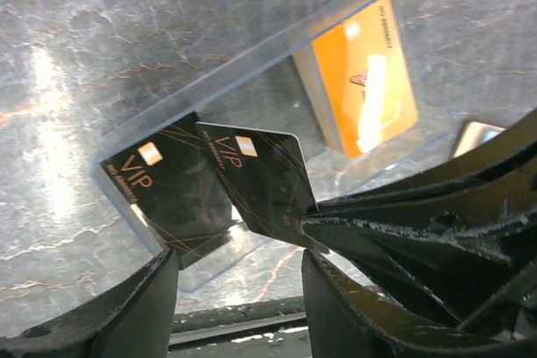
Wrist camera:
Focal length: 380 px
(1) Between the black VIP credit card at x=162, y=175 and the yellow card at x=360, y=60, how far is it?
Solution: Around 13.6 cm, point to point.
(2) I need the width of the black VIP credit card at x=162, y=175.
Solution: The black VIP credit card at x=162, y=175: about 5.1 cm.
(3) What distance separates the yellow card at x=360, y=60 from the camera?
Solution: That's 22.7 cm.
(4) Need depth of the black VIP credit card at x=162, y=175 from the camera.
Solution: That's 21.2 cm.
